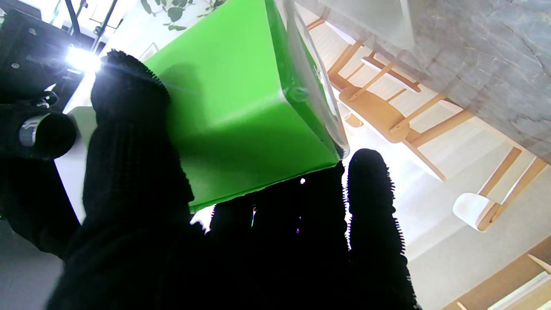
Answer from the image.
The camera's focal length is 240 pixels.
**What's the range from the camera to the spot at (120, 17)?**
Its depth is about 41.2 inches.

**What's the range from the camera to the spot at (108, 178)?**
Its depth is about 2.3 inches.

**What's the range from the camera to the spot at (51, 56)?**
Its depth is about 6.7 inches.

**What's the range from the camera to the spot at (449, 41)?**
Its depth is about 11.1 inches.

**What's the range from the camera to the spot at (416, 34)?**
Its depth is about 12.7 inches.

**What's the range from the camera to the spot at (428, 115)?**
Its depth is about 16.8 inches.

